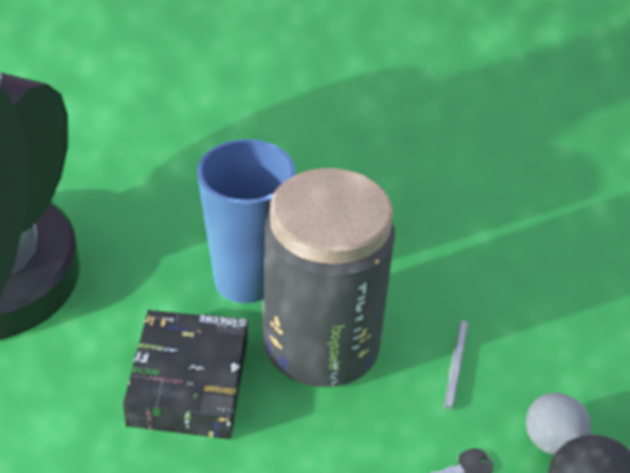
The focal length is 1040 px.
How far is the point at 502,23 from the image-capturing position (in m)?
1.087

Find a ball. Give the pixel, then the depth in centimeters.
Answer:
[556, 421], 68.8 centimeters

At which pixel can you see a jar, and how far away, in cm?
[326,275], 65.6 cm

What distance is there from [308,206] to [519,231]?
259 millimetres

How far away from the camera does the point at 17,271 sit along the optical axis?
75.7cm

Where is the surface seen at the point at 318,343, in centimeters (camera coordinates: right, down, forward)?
(0.2, 7.2, 70.1)

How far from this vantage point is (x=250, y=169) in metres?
0.770

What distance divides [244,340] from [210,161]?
13.1 centimetres

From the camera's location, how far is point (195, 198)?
87.6cm

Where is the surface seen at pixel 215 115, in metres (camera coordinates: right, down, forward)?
(-0.092, -0.113, 0.960)

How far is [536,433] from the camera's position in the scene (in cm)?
69.6

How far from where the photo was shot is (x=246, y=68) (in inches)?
39.96

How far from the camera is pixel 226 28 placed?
1065 mm

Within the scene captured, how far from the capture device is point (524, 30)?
42.51 inches
